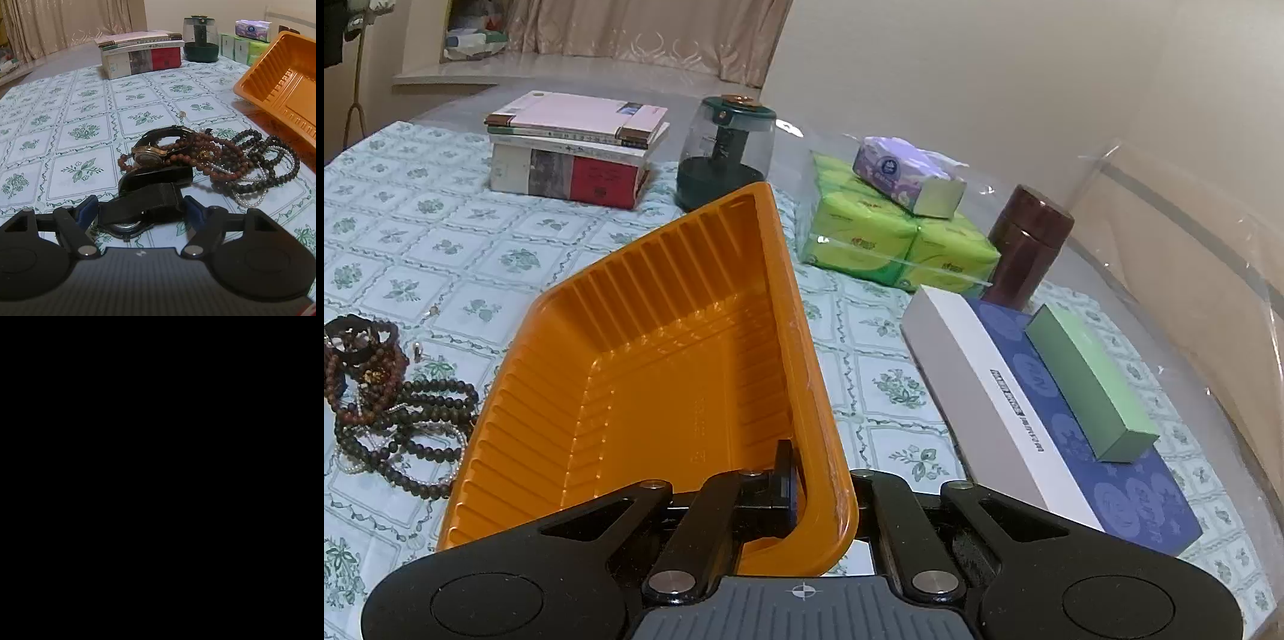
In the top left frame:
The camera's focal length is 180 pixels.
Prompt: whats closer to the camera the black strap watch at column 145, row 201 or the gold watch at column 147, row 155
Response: The black strap watch.

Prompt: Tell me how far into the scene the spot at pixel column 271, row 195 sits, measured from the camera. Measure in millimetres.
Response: 159 mm.

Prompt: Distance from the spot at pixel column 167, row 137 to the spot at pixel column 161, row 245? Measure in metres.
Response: 0.137 m.

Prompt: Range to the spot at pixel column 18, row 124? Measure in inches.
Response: 11.5 in.

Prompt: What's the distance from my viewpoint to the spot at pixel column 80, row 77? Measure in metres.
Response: 0.479 m.

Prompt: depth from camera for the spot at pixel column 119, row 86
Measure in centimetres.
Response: 38.1 cm.

